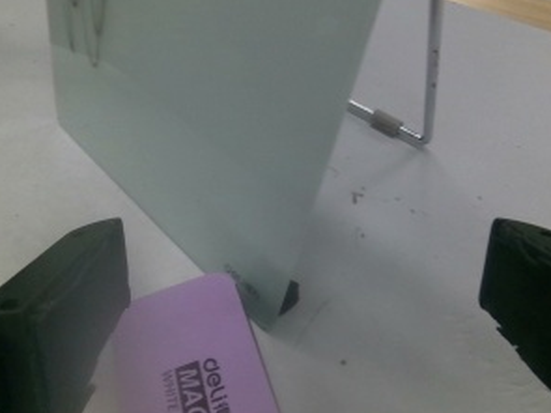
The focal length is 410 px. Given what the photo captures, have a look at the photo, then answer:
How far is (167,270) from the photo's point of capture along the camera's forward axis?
196 millimetres

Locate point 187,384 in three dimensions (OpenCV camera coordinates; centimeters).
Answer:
(-2.9, 5.9, 13.4)

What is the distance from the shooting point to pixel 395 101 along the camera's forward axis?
0.27 m

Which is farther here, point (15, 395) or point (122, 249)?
point (122, 249)

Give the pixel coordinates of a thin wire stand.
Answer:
(432, 79)

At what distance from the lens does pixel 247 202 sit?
0.16 meters

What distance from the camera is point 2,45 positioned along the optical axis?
35.3 cm

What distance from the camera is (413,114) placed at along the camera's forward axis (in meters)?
0.27

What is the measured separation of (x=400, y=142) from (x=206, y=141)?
0.438 ft

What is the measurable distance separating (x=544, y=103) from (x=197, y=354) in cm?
26.1

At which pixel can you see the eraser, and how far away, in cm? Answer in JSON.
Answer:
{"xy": [198, 369], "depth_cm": 13.7}

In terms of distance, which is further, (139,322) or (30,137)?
(30,137)

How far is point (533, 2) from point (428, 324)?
0.37 meters

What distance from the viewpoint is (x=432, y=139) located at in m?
0.25

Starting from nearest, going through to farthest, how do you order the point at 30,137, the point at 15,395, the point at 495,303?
the point at 15,395 < the point at 495,303 < the point at 30,137

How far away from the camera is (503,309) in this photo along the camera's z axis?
0.09 meters

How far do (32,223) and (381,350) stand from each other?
192mm

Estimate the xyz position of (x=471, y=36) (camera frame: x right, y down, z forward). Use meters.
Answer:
(0.152, -0.132, 0.318)

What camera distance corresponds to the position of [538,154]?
23.4cm
